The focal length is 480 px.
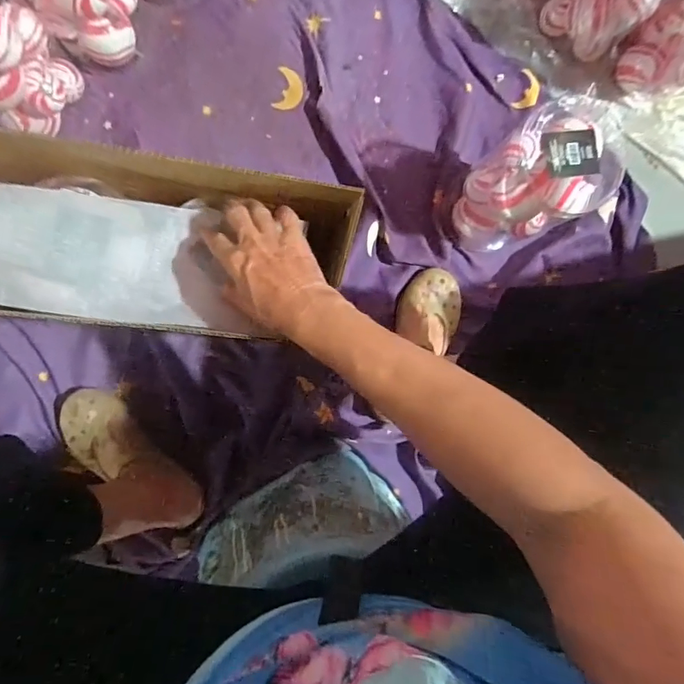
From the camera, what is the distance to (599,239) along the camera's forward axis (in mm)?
750

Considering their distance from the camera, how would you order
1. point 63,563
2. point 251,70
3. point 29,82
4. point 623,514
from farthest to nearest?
point 251,70
point 29,82
point 63,563
point 623,514

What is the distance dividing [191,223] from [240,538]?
368mm

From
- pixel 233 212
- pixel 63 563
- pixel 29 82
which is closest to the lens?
pixel 233 212

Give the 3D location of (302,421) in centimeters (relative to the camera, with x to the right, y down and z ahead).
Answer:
(-5.6, 11.2, 67.4)

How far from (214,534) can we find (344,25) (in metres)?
0.728

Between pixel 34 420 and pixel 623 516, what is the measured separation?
68.2cm

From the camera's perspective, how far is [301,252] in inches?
15.71

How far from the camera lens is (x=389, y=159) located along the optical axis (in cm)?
70.9

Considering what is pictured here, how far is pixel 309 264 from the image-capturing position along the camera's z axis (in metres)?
0.396

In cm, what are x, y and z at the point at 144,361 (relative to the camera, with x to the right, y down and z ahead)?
(-27.5, 2.6, 66.0)

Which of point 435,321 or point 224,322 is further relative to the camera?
point 435,321

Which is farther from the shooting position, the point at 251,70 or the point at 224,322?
the point at 251,70

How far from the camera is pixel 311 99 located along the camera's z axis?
67.5 cm

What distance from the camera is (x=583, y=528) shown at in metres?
0.258

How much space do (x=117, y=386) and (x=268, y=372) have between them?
0.210m

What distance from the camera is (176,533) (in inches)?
25.55

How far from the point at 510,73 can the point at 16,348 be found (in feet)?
2.647

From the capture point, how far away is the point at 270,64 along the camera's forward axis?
674 millimetres

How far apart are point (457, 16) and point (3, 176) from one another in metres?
0.632

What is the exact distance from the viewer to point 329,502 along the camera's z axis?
560mm

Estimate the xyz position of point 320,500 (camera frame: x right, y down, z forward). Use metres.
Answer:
(-0.026, 0.189, 0.568)
